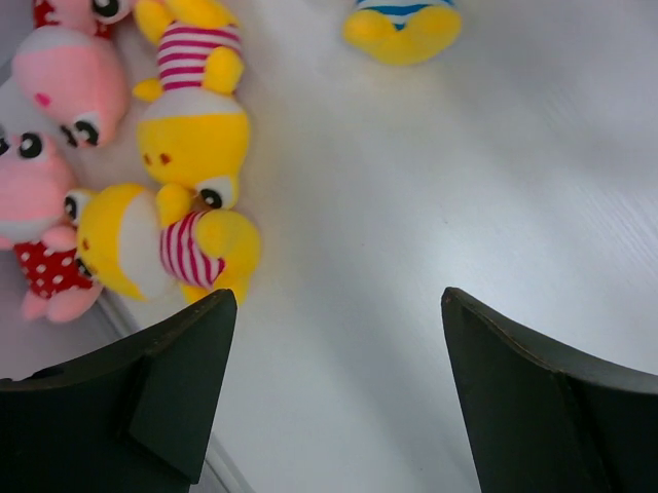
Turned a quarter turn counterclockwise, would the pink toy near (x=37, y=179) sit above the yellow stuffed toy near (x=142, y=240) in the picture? No.
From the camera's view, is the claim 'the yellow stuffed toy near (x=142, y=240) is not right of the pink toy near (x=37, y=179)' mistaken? Yes.
